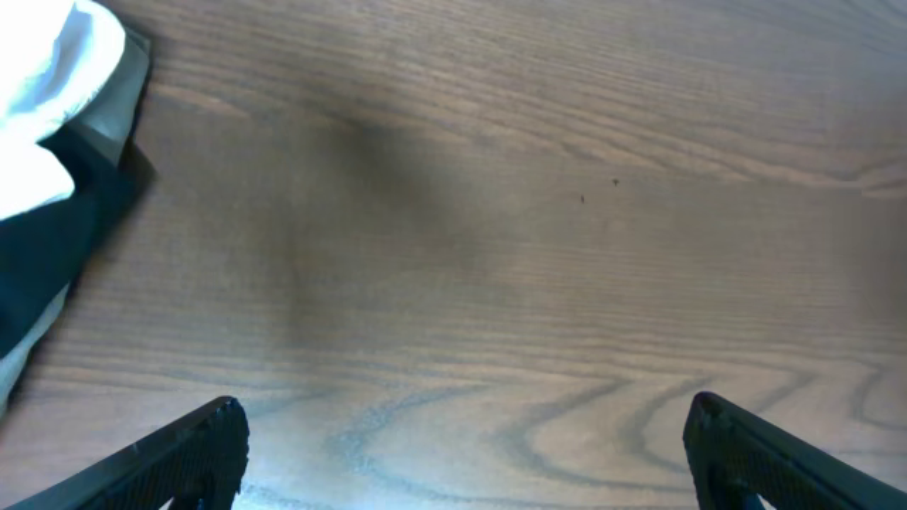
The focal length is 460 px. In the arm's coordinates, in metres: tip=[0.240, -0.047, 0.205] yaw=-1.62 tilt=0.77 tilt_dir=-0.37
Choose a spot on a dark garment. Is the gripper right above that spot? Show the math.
Dark garment: at (51, 235)
Where the gripper would land: (355, 390)
Offset right in the image ≈ -0.151 m
Offset up in the image ≈ 0.070 m
Image right, in the arm's axes = (cos(yaw), sin(yaw)) = (cos(-1.62), sin(-1.62)) = (-0.049, -0.999)
Image up, in the arm's axes = (-sin(yaw), cos(yaw)) = (0.999, -0.049)
Move = offset right · image right + offset up · image up = -0.151 · (-0.049, -0.999) + 0.070 · (0.999, -0.049) = (0.077, 0.147) m
New position = tip + move = (0.240, -0.047) + (0.077, 0.147) = (0.317, 0.100) m
Length of the move = √(0.077² + 0.147²) = 0.166 m
Lined up (within 0.02 m)? 0.166 ≥ 0.02, so no
